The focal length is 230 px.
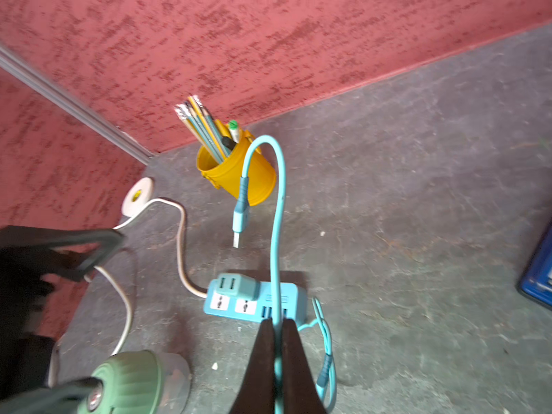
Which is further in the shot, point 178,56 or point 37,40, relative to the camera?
point 37,40

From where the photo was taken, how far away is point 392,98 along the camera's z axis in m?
0.391

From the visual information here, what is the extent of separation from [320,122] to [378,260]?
27.6cm

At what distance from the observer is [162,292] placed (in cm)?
47.7

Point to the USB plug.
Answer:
(236, 238)

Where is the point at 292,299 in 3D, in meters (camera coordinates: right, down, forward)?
(0.021, 0.110, 0.298)

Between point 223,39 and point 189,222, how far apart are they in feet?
1.169

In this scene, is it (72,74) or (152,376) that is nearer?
(152,376)

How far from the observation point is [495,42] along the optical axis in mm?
339

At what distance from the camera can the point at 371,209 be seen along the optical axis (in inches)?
12.91

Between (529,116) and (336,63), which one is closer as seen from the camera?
(529,116)

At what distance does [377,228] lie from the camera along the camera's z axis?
1.023ft

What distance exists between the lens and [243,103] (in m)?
0.567

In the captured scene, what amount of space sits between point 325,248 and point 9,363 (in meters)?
0.310

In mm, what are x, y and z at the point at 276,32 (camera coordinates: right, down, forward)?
(1, -290, 409)

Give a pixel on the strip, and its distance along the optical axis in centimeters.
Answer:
(289, 293), 30.4 centimeters

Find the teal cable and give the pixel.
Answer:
[276,232]

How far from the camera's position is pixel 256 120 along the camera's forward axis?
0.609 meters

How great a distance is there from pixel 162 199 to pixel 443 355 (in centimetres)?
65.1

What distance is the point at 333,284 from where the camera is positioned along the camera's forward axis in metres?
0.310
